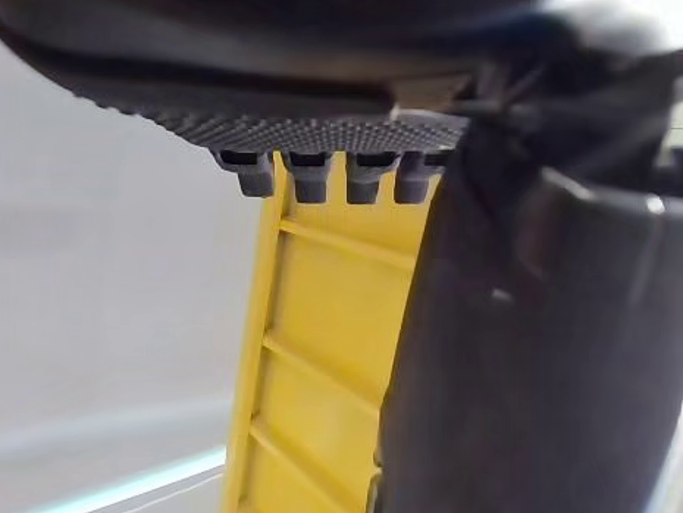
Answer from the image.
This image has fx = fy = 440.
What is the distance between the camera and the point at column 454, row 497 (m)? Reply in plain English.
From the viewpoint of this photo, the point at column 454, row 497 is 0.064 m away.
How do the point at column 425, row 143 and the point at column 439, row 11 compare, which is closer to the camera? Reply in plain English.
Out of the point at column 425, row 143 and the point at column 439, row 11, closest to the camera is the point at column 439, row 11.
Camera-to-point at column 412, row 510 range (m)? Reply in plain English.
The depth at the point at column 412, row 510 is 0.068 m.
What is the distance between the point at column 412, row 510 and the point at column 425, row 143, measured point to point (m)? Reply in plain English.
The distance from the point at column 412, row 510 to the point at column 425, row 143 is 0.060 m.
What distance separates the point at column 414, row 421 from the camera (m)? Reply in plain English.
Along the camera's viewing axis, the point at column 414, row 421 is 0.066 m out.
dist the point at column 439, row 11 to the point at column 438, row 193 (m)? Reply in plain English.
Going straight from the point at column 439, row 11 to the point at column 438, row 193 covers 0.024 m.
